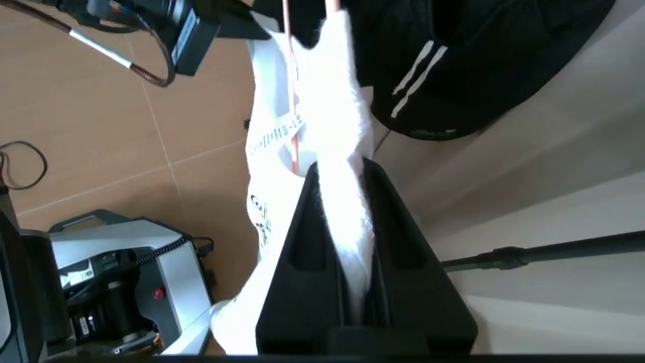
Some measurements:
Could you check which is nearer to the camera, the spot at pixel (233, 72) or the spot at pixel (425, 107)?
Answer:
The spot at pixel (425, 107)
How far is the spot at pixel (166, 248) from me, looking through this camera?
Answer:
Approximately 88.6 cm
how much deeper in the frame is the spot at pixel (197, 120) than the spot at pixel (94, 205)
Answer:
Approximately 16.9 cm
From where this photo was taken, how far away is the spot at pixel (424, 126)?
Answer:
Approximately 62.1 cm
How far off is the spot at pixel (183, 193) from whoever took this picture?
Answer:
Approximately 116.4 cm
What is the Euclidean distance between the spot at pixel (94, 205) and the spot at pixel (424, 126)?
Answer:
Approximately 109.1 cm
